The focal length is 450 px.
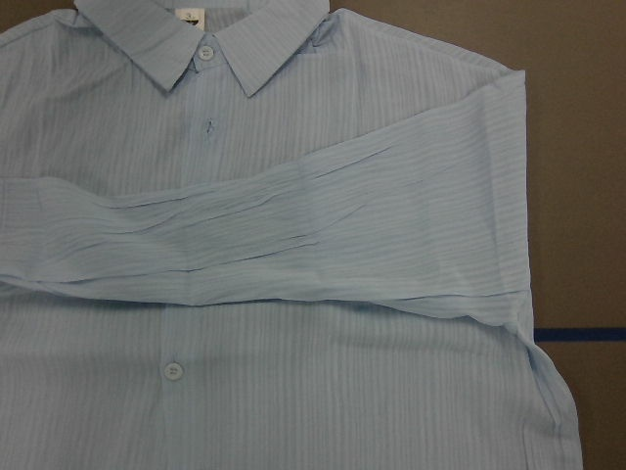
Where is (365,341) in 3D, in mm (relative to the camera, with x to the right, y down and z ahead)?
(36, 76, 321)

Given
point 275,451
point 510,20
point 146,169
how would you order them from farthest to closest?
point 510,20
point 146,169
point 275,451

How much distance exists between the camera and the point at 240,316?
1.053ft

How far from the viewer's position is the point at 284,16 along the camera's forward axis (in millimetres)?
382

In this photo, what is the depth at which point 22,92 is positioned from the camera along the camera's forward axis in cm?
37.0

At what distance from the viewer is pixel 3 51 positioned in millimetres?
378

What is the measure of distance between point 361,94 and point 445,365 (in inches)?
8.78

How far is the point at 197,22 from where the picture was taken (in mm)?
386

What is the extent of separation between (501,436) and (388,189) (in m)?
0.20

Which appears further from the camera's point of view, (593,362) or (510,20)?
(510,20)

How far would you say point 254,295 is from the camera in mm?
322

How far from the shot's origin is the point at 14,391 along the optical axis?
0.32 metres

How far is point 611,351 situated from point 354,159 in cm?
23.9

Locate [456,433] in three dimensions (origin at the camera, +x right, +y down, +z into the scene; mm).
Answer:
(100, 140, 317)

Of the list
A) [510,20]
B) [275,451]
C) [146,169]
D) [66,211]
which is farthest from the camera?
[510,20]

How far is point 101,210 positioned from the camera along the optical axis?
33.8 cm

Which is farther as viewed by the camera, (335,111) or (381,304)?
(335,111)

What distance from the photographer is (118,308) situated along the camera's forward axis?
32.4 cm

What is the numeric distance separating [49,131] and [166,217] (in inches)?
4.87

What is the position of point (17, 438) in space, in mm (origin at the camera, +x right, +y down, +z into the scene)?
(-206, 142, 312)

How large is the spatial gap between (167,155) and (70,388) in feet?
0.61

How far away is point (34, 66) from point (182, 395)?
11.61 inches

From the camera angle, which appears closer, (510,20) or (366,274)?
(366,274)
